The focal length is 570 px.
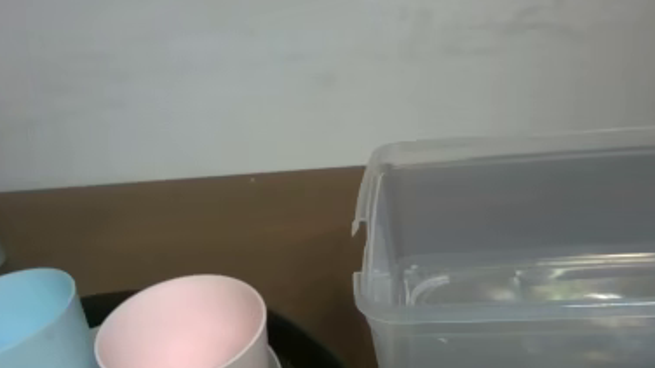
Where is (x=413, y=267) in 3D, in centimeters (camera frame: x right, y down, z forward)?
(6.5, 6.3, 42.0)

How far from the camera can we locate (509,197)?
38.7 centimetres

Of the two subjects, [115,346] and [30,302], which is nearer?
[115,346]

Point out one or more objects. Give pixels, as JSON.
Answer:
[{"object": "tub", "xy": [640, 302]}]

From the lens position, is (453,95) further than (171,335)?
Yes

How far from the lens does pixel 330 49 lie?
0.588 m

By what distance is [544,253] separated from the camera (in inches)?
15.99

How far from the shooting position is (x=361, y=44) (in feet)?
1.913

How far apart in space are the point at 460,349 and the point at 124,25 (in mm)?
508

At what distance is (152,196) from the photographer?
63.3 centimetres

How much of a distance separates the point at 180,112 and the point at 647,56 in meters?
0.486

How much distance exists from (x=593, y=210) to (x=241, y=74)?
1.238 feet

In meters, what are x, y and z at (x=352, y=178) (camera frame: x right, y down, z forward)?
(0.028, -0.005, 0.610)

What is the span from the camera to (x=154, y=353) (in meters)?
0.274

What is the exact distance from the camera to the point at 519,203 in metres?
0.388

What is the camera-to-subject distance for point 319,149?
2.084 ft

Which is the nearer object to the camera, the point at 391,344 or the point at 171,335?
the point at 391,344

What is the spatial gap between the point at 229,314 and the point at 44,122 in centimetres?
47.8
